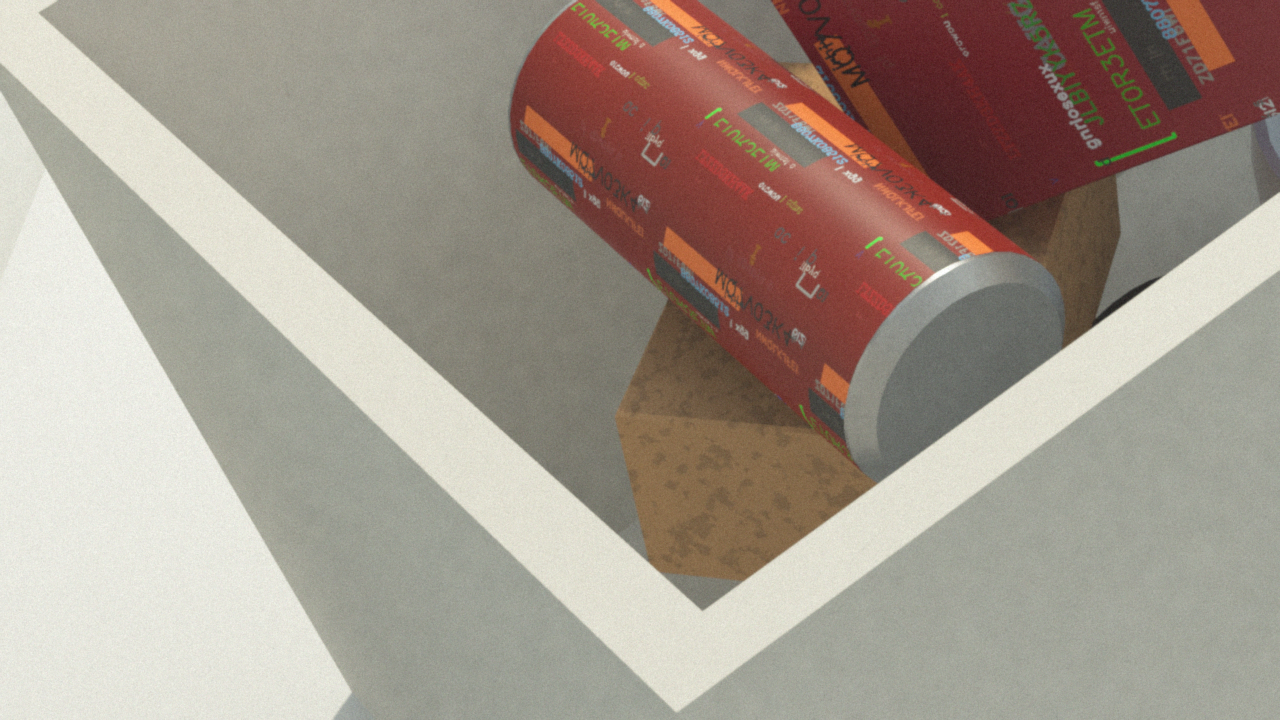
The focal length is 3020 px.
Of the two, pixel (859,507) and the can @ (781,225), the farther is the can @ (781,225).
Of the two, pixel (595,695) and pixel (819,71), the farther is pixel (819,71).
Of the two, pixel (1278,657) and pixel (627,355), the farther is pixel (627,355).
Of the two, pixel (415,614) and pixel (543,269), the farther is pixel (543,269).
The direct distance between the can @ (781,225) and pixel (595,695) works out to 0.143m.
A straight line from pixel (819,71) to pixel (859,507) would be 0.213m long.
